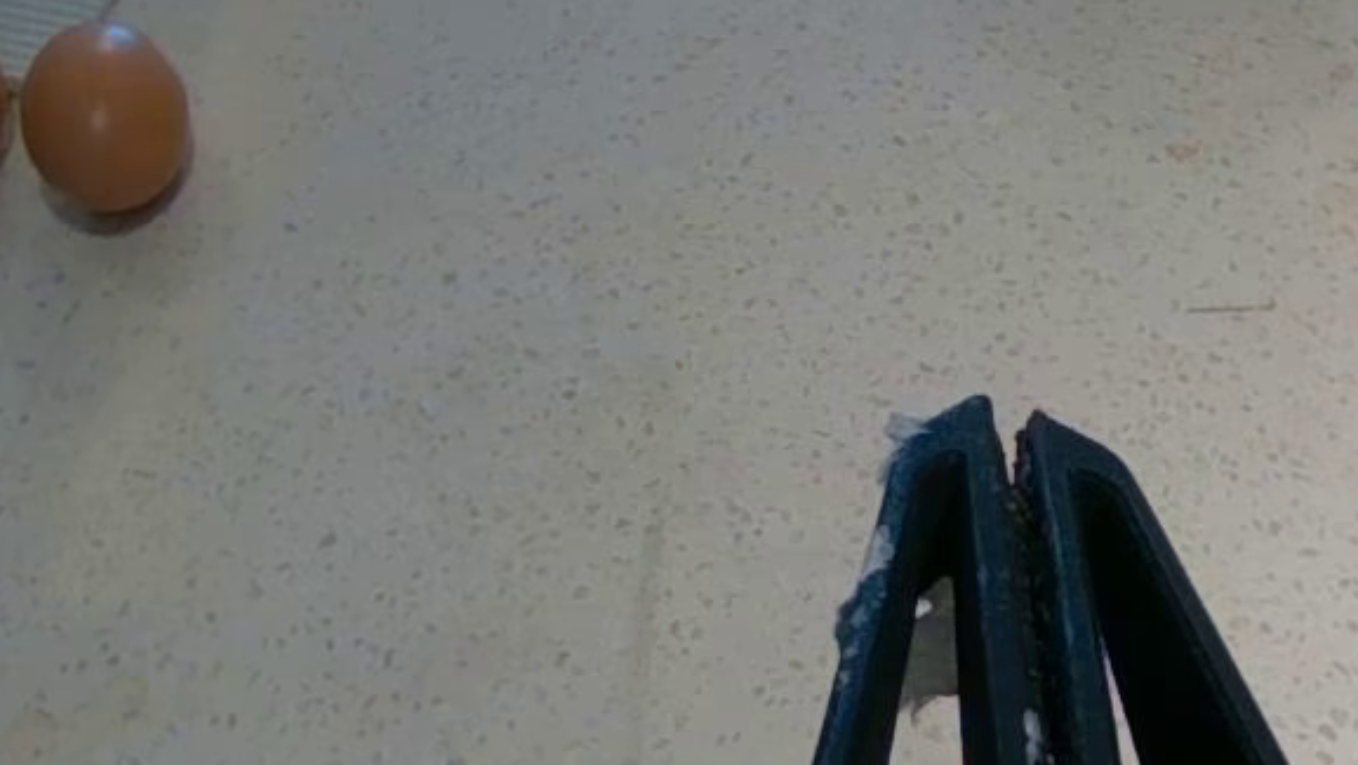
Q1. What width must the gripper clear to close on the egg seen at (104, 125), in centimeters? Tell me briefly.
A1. Width-wise, the egg seen at (104, 125) comes in at 5.0cm.

